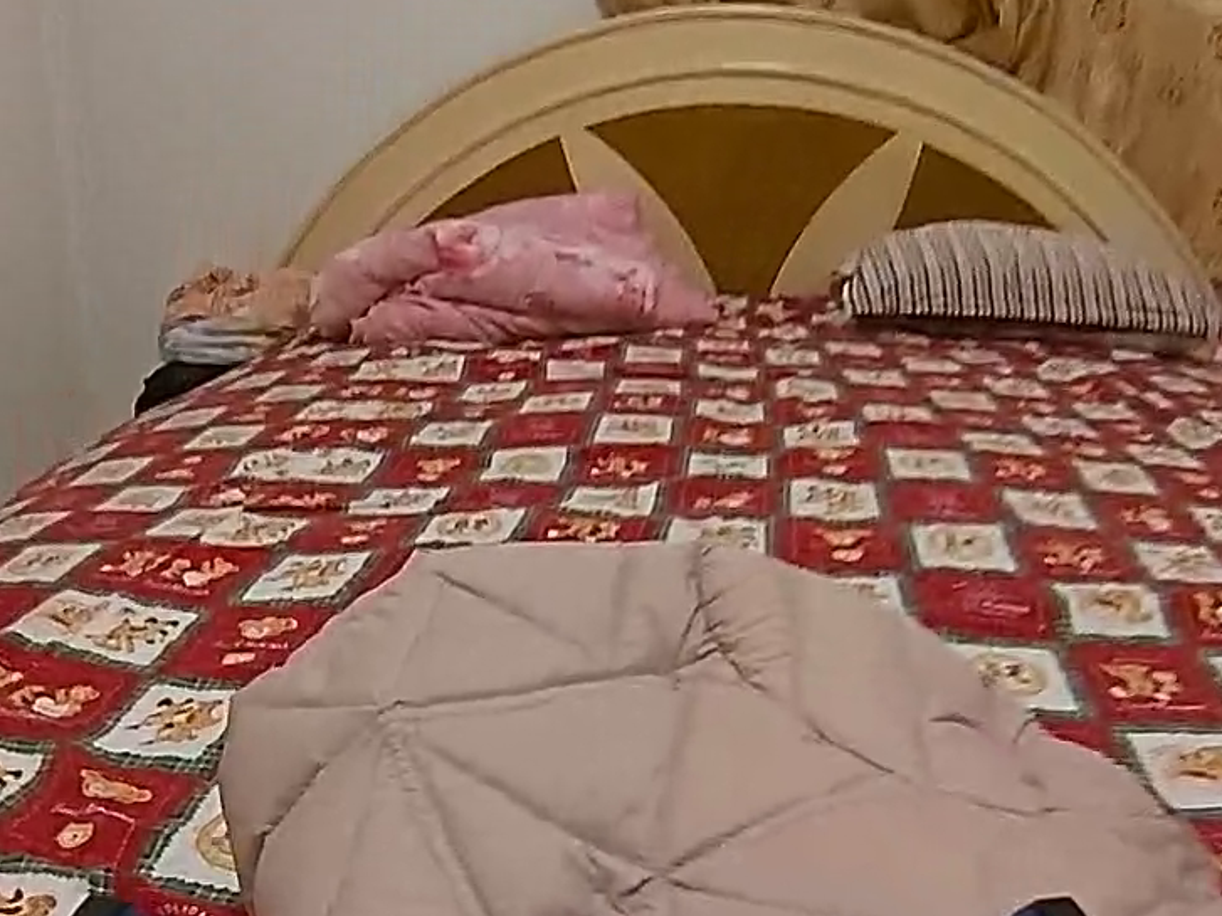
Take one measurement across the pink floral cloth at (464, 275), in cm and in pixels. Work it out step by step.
Real size ~ 51.6 cm
Edge pixels: (317, 290), (662, 257)
Size in pixels = sqrt((662 - 317)**2 + (290 - 257)**2) = 347 px
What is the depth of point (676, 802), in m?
0.274
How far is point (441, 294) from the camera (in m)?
1.352
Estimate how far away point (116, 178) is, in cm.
183.4
